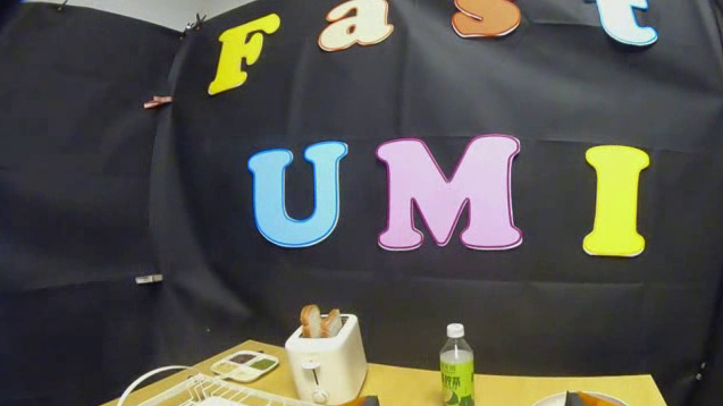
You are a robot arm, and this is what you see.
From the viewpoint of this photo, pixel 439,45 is 925 mm away.
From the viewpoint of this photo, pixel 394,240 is 936 mm away.
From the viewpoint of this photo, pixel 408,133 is 939 mm away.
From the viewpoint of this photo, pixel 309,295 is 1031 mm away.
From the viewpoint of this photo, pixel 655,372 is 654 mm away.
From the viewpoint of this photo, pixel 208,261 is 1195 mm away.
